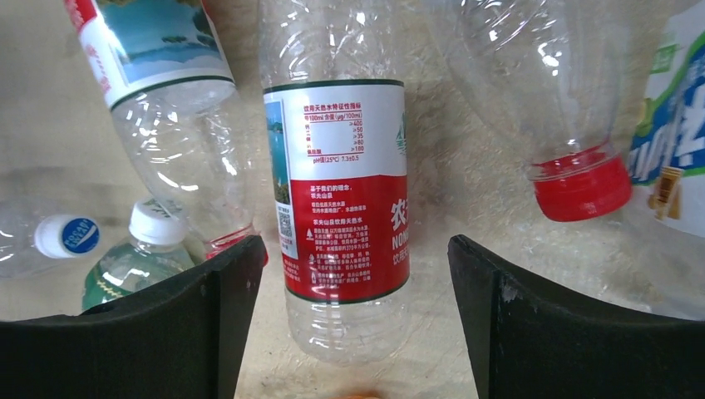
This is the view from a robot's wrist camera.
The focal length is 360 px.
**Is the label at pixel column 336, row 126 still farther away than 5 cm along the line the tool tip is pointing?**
nope

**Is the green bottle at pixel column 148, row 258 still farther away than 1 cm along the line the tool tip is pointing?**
yep

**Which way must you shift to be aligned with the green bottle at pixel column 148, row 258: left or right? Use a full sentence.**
From the hand's current position, the green bottle at pixel column 148, row 258 is to the left.

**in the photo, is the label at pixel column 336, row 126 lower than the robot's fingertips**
Nope.

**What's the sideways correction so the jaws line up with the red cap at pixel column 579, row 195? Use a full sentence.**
Measured sideways from the fingers, the position of the red cap at pixel column 579, row 195 is 8.2 cm right.

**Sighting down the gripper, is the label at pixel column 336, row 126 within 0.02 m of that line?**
nope

